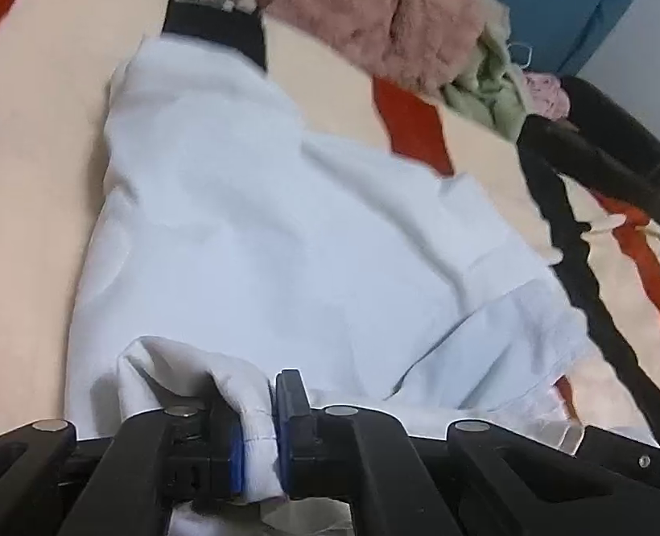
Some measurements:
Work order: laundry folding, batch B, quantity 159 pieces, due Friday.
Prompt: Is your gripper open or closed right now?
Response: Closed on some white fabric

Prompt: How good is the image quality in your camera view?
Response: The image is somewhat soft and grainy, but the main objects are still easy to make out.

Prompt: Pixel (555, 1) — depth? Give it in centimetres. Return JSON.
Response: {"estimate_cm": 186.9}

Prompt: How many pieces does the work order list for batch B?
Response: The work order lists 159 pieces for batch B.

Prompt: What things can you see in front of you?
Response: White garment, striped bedding or cloth, pink fuzzy fabric, green fabric, black gripper

